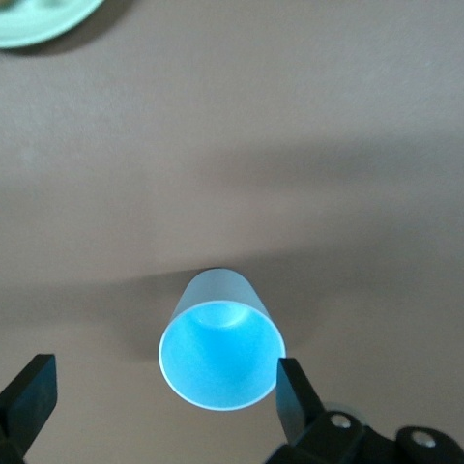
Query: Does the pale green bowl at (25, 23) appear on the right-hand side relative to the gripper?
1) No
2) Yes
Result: 1
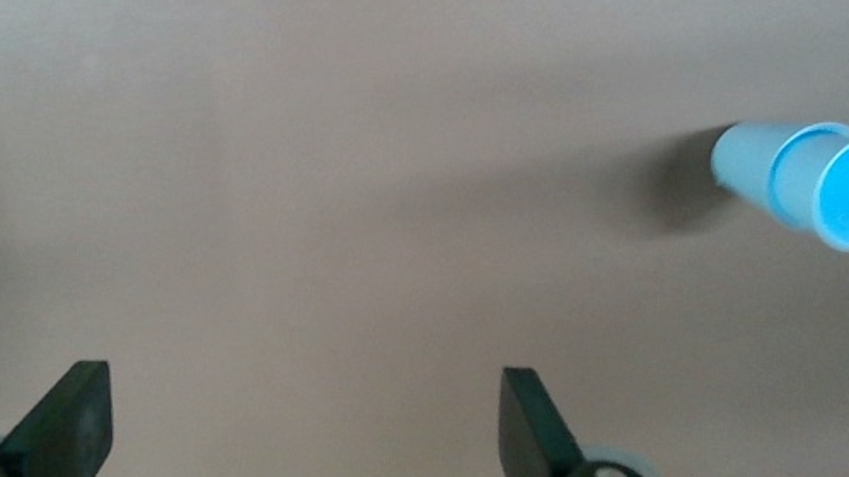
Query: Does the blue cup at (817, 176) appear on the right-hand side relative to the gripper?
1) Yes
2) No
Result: 1
